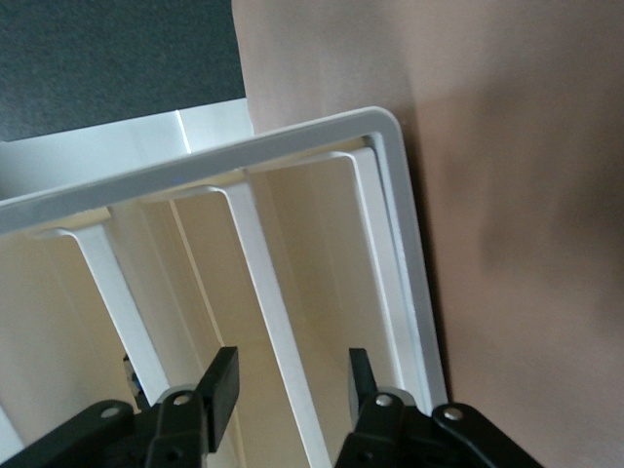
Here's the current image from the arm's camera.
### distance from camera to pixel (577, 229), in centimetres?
12.4

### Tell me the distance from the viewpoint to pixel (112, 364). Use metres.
0.277

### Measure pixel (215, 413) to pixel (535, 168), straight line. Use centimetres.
14.2

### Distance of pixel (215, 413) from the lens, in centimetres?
13.2

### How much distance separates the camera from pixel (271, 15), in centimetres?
36.7

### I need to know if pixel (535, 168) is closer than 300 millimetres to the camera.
yes

